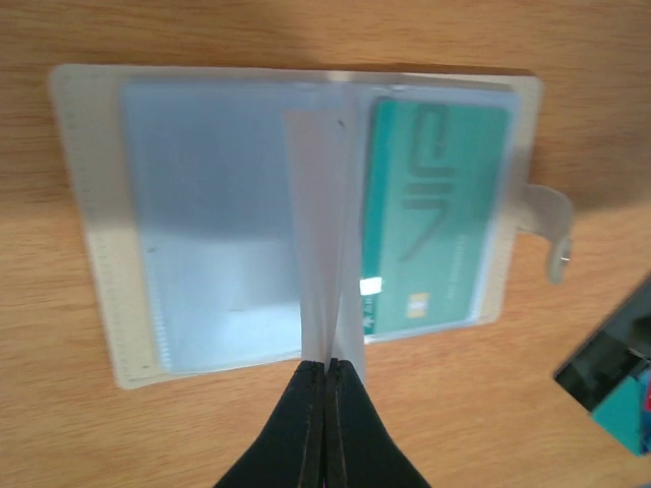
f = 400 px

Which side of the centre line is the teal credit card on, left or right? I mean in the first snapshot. right
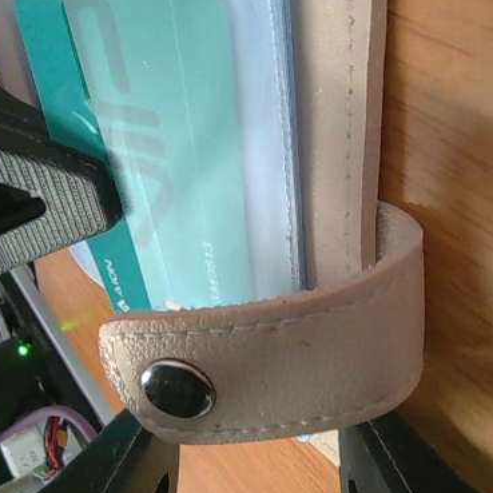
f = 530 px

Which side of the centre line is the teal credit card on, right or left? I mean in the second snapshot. left
